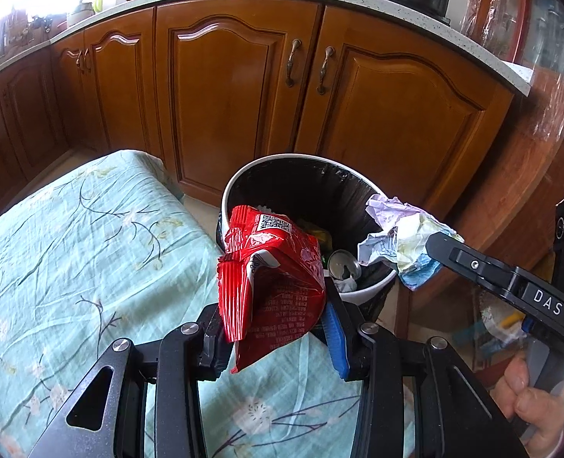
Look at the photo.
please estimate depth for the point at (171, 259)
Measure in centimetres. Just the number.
20.2

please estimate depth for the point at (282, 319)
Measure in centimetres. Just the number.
9.5

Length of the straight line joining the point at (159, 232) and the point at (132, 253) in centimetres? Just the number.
3.6

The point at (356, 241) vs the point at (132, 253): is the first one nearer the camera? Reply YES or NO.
NO.

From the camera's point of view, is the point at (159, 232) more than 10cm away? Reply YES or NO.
YES.

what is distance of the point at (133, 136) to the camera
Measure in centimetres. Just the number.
72.9

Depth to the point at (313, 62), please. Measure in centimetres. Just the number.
40.7

